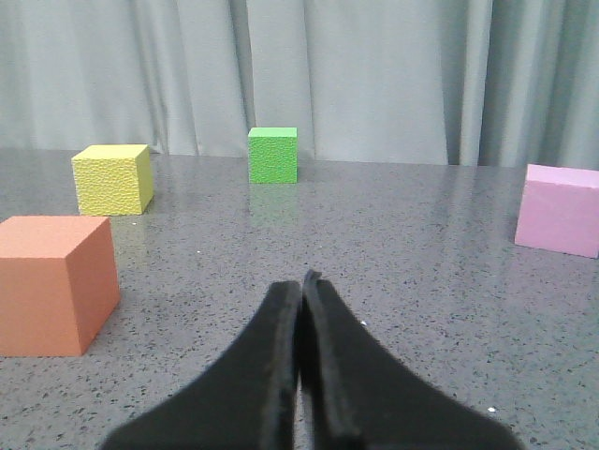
Operator: What's the depth to the table @ <393, 244>? Roughly is fine. Write numbers in words.
Robot: forty-one centimetres
Operator: Estimate depth: pixel <124, 316>. Roughly is fine. Write numbers in words.
Robot: thirty centimetres
Operator: How far from pixel <124, 316> is the table @ <393, 244>? Roughly is fine. Write numbers in words.
Robot: twenty-three centimetres
Operator: Depth to pixel <64, 226>, please. Roughly is fine. Write numbers in words.
Robot: twenty-eight centimetres
Operator: Which is at less depth: pixel <492, 267> or pixel <141, 214>?
Robot: pixel <492, 267>
